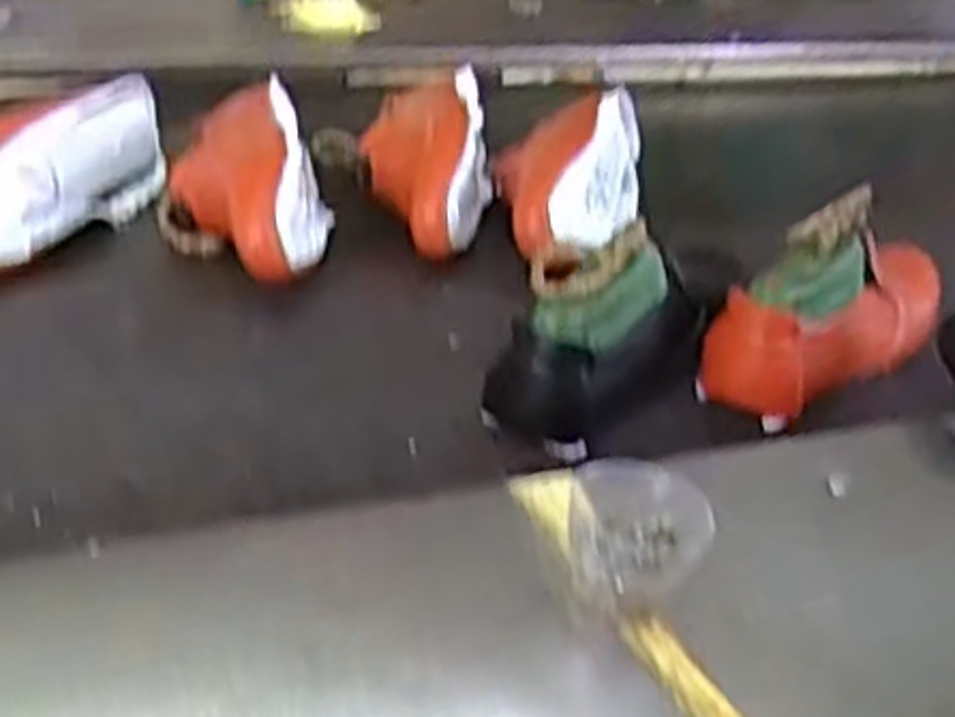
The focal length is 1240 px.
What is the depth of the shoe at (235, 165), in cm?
91.2
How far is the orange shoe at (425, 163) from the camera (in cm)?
98.1
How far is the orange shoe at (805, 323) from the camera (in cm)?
81.7
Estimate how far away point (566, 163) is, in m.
0.94
